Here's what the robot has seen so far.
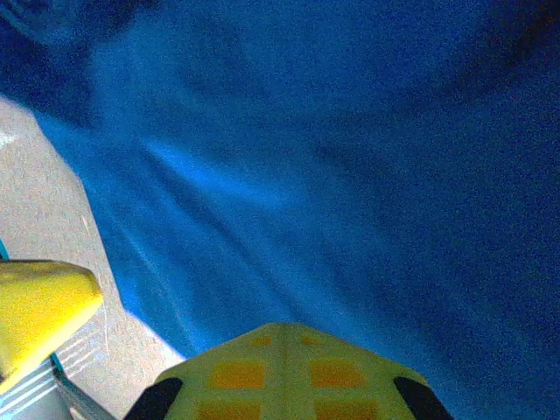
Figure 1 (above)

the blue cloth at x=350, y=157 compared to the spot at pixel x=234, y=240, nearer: the blue cloth at x=350, y=157
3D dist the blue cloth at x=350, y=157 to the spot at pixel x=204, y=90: 68 mm
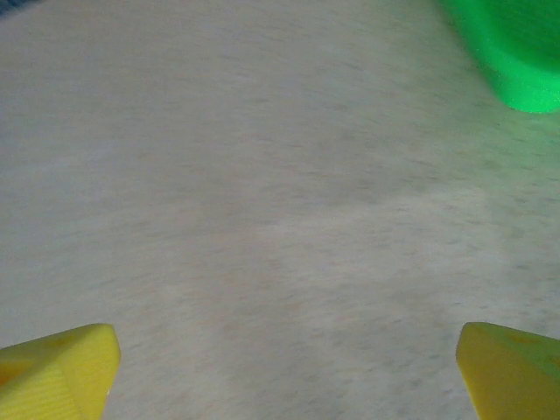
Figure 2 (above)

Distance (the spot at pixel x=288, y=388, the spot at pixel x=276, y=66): 302 mm
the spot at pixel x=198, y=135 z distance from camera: 363 mm
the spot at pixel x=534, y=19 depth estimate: 269 mm
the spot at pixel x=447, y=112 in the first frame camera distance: 89 mm
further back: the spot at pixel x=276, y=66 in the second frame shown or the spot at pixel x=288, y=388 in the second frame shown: the spot at pixel x=276, y=66 in the second frame shown
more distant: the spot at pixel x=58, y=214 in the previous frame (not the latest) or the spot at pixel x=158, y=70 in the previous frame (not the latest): the spot at pixel x=58, y=214 in the previous frame (not the latest)
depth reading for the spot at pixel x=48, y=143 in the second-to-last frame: 264 mm
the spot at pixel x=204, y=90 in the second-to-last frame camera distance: 139 mm
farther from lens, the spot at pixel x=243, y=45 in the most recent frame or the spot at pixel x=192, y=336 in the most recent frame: the spot at pixel x=243, y=45 in the most recent frame
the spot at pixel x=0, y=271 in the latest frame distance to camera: 413 mm
